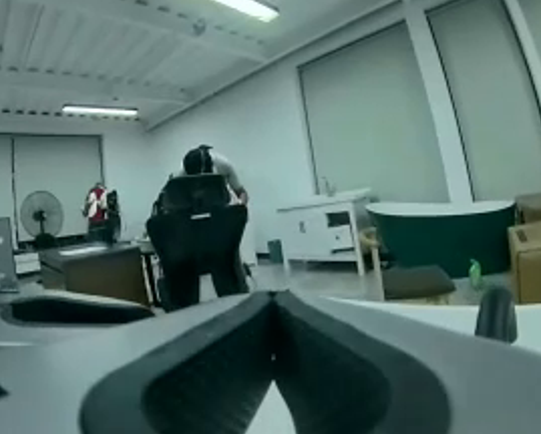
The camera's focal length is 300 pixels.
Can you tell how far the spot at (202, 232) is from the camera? ~158 centimetres.
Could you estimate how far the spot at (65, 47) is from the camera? ~291 centimetres.
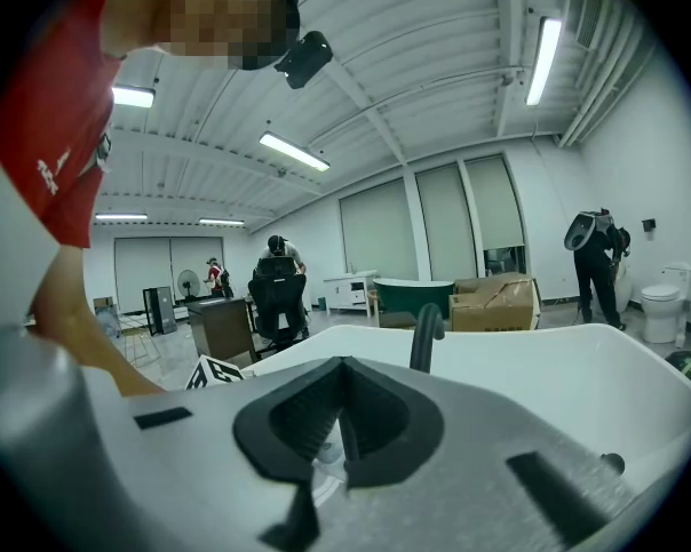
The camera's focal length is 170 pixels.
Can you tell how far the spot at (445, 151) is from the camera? ~253 centimetres.
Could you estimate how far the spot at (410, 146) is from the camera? ~262 centimetres.
